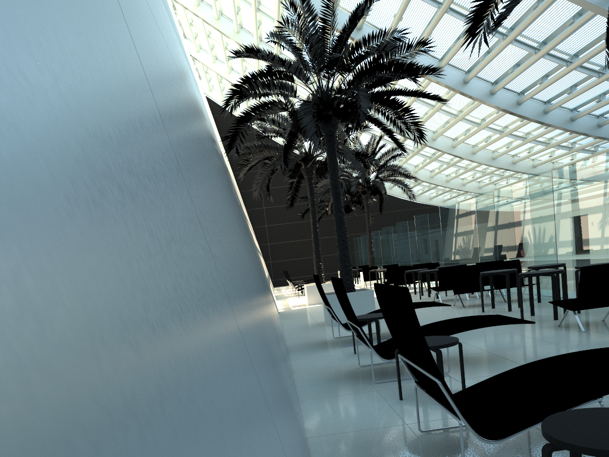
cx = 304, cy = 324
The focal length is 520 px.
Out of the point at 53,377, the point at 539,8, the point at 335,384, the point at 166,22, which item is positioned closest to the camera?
the point at 53,377

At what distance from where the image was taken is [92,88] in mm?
860

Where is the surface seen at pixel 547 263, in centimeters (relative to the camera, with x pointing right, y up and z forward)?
(514, 129, 1097)

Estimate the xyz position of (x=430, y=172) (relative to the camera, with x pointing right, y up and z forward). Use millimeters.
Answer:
(7092, 8535, 29097)

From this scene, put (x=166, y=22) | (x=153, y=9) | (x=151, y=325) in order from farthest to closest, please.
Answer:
1. (x=166, y=22)
2. (x=153, y=9)
3. (x=151, y=325)

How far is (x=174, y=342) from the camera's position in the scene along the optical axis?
31.6 inches

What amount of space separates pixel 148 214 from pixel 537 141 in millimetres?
22618

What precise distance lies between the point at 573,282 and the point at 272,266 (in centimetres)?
2644

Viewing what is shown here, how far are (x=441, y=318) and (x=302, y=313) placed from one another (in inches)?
203

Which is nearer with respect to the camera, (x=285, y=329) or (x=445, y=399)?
(x=445, y=399)

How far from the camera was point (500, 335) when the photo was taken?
7475mm

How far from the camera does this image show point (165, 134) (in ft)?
5.60

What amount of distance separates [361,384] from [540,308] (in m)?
5.76

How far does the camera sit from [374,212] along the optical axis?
35701 mm

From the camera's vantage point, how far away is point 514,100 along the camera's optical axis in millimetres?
16950

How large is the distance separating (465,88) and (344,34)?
8522 mm

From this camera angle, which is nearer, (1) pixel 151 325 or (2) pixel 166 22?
(1) pixel 151 325

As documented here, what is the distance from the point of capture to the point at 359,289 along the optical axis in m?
11.8

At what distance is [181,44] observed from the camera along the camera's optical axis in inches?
470

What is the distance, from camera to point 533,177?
10744 mm

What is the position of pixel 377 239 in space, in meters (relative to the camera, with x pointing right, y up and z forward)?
(3.89, 4.57, 27.70)

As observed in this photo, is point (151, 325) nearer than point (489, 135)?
Yes

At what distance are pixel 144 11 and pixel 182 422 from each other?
2977 mm
